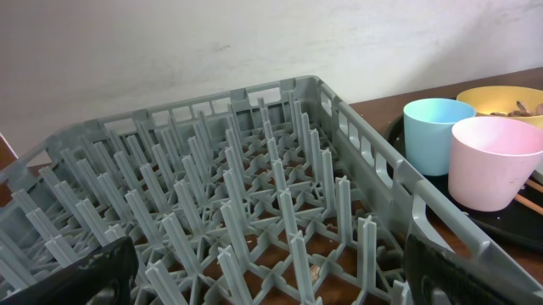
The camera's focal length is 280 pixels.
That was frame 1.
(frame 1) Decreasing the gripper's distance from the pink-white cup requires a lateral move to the right.
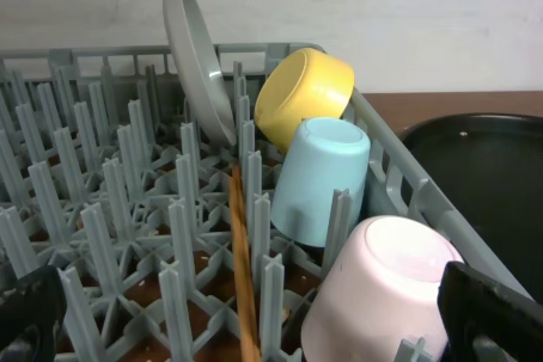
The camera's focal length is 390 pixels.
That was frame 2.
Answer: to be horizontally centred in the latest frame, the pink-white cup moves left.
